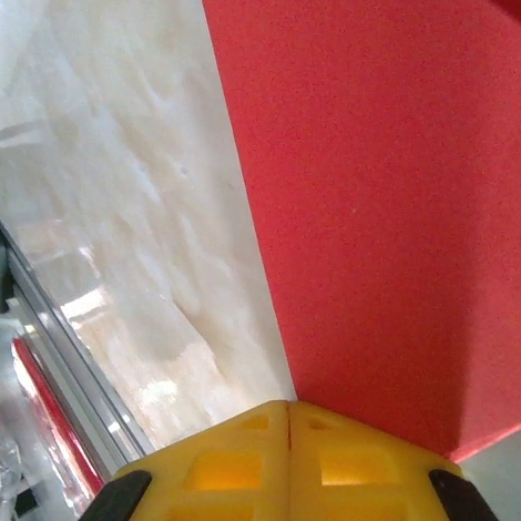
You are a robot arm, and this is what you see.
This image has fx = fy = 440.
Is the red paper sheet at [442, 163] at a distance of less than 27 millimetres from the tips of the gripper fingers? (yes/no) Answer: no
